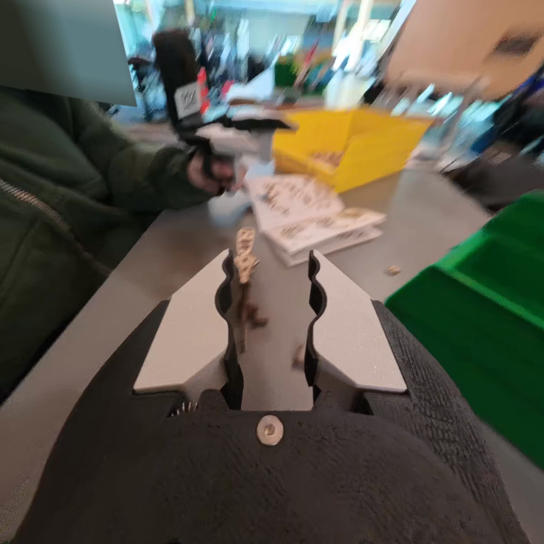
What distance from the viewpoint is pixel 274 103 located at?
0.753m

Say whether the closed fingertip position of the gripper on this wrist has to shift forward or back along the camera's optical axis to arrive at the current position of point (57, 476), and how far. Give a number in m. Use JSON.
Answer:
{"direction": "back", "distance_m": 0.106}

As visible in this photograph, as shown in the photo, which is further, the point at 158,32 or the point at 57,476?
the point at 158,32

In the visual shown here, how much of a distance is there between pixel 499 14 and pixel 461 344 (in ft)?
2.332

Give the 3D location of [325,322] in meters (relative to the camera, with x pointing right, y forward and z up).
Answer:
(0.019, 0.082, -0.018)

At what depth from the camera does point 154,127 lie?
3346mm

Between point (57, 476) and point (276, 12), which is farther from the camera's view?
point (276, 12)

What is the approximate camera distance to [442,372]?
66 mm

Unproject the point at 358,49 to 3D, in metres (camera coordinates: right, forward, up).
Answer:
(1.781, 4.680, 4.558)

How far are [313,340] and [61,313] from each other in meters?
0.282

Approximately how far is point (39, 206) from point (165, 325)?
0.230m

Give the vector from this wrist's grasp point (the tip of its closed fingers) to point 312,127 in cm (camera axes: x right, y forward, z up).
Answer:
(9.9, 40.5, 34.0)

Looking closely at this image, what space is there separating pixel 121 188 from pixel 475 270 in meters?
0.505

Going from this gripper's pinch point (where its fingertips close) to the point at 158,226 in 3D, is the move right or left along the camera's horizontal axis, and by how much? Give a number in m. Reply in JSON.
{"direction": "left", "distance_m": 0.172}

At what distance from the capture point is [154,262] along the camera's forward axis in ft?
0.953

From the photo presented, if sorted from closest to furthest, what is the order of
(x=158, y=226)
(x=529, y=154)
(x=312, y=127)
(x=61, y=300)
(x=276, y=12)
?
1. (x=61, y=300)
2. (x=158, y=226)
3. (x=312, y=127)
4. (x=529, y=154)
5. (x=276, y=12)

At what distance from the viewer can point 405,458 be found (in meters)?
0.046

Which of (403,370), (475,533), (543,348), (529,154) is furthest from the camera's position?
(529,154)

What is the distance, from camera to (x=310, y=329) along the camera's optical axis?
0.263 ft

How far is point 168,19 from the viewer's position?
14.526 ft

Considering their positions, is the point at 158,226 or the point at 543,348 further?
the point at 158,226

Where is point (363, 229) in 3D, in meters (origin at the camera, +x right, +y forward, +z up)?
(0.145, 0.359, 0.066)

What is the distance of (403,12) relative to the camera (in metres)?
0.846

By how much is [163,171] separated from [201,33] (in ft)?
18.918

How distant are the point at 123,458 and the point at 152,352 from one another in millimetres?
30

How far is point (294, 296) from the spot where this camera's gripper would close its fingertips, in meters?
0.117

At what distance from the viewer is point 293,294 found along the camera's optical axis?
0.860 feet
